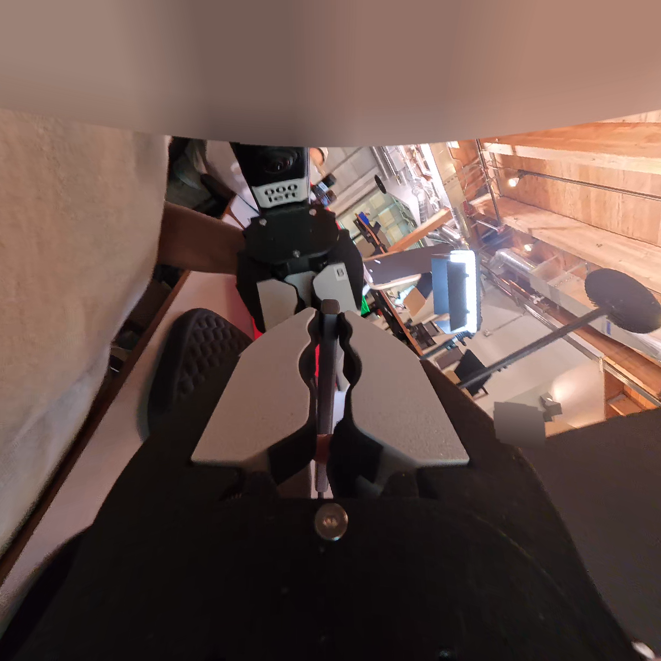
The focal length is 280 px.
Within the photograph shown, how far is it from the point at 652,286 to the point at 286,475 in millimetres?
4184

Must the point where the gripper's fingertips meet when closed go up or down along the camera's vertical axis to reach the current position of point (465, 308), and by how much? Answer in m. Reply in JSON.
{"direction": "up", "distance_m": 0.066}

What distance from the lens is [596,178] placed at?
10.021 feet

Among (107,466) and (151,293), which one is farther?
(151,293)

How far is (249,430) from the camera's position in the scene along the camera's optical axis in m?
0.070

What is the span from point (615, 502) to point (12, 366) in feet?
2.411

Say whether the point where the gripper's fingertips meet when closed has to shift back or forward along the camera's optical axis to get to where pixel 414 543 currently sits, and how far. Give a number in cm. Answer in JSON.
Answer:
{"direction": "back", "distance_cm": 9.7}

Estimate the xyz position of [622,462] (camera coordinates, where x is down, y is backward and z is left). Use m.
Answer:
(0.235, -0.492, -0.519)

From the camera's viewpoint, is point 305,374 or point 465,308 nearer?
point 305,374

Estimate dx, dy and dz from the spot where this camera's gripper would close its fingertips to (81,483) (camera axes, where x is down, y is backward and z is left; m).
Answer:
(0.098, -0.018, 0.146)

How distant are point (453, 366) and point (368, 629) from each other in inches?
152.48

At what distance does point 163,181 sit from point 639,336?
4.028 meters

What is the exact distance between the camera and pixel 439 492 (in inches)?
2.30

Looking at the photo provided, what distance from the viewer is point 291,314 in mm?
189

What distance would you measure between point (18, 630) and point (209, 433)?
14.4cm

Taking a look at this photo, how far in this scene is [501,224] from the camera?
4.338 metres

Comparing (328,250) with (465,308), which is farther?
(465,308)

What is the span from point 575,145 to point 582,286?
1.533m

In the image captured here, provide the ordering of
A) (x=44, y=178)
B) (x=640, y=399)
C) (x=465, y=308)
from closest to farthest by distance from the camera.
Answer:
(x=44, y=178)
(x=465, y=308)
(x=640, y=399)

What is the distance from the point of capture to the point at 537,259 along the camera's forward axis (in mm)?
4418

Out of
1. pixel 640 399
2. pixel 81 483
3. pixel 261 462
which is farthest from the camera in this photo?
pixel 640 399

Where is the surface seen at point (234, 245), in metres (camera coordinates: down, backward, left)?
(-0.086, -0.280, 0.097)

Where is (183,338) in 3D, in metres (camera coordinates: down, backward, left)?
(0.008, -0.271, 0.144)

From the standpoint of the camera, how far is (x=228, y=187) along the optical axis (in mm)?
761

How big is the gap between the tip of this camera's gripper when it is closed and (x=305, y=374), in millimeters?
54

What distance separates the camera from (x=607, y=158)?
7.893ft

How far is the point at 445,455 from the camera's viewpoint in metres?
0.065
